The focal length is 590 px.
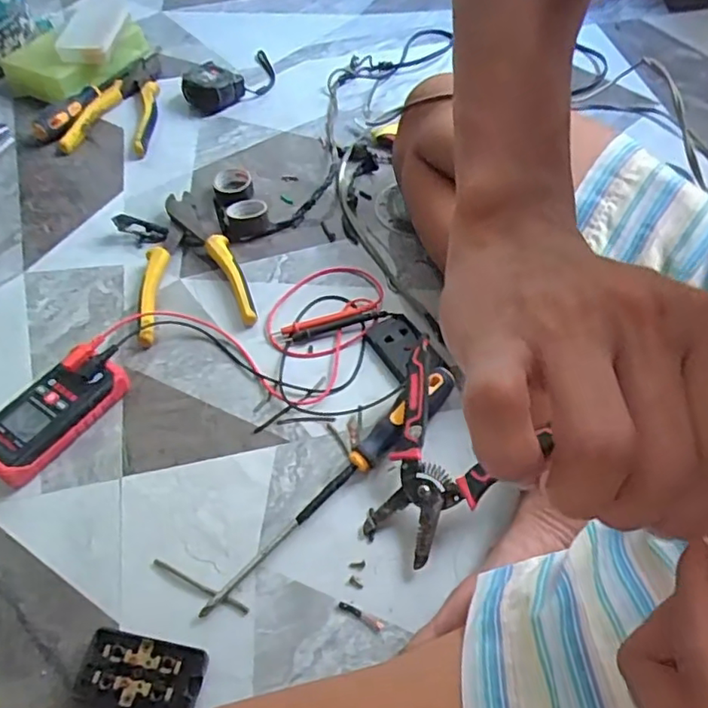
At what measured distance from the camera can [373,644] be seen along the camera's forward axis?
1.293ft

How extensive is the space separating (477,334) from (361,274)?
421 millimetres

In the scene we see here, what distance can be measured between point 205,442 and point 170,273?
199 mm

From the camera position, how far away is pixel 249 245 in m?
0.62

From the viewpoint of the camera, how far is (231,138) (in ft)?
2.37

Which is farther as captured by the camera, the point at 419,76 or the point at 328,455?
the point at 419,76

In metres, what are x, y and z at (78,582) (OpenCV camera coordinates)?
(-0.196, 0.163, 0.419)

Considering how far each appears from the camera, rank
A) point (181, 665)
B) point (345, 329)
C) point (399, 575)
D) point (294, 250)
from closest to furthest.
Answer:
1. point (181, 665)
2. point (399, 575)
3. point (345, 329)
4. point (294, 250)

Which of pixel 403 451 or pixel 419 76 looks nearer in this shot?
pixel 403 451

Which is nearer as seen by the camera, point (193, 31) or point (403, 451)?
point (403, 451)

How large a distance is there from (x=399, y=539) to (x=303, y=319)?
0.726ft

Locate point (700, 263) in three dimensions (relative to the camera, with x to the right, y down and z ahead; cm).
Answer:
(24.1, -6.2, 40.7)

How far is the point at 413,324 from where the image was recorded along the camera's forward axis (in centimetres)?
54.0

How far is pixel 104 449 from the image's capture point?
479 mm

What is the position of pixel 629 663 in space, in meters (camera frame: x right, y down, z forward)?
(0.089, 0.100, 0.190)

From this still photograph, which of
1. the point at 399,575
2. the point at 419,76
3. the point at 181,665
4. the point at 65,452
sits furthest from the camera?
the point at 419,76

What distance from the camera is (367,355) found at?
0.53 metres

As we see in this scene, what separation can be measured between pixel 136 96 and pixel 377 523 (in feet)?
2.04

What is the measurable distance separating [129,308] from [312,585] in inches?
12.53

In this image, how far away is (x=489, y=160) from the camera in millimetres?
235

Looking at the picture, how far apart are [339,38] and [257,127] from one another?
0.24m

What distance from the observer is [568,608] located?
11.22 inches

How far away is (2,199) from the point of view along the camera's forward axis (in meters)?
0.65
